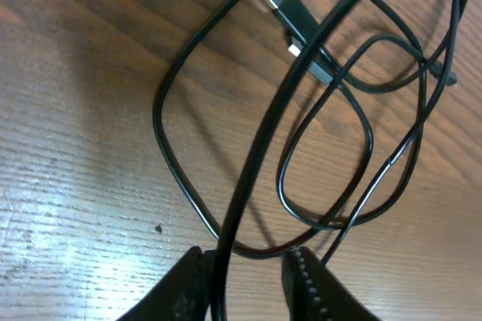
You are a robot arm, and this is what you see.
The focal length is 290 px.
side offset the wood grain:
left by 8 centimeters
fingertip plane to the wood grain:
4 centimeters
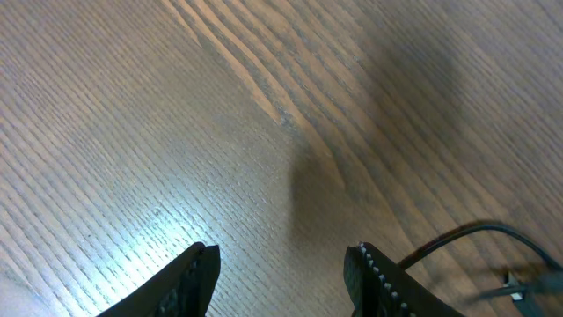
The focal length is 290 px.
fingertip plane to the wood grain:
11 centimeters
